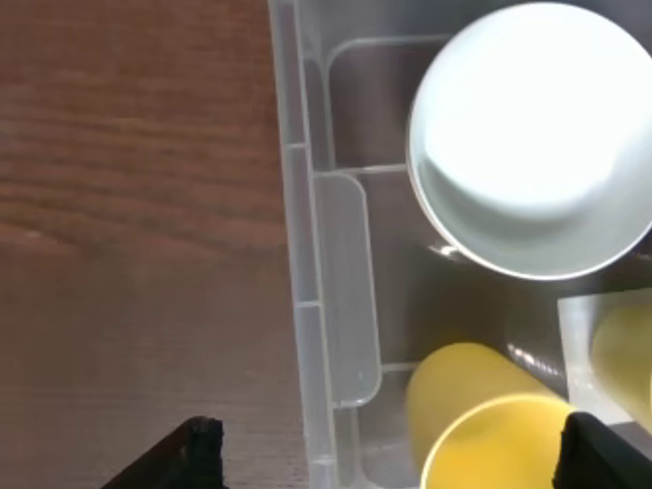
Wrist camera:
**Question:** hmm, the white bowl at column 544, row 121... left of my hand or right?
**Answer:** right

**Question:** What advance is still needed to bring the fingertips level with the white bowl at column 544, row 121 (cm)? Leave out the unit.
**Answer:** 24.2

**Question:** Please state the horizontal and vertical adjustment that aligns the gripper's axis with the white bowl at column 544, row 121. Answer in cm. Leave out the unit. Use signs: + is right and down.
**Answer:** (8.5, 2.4)

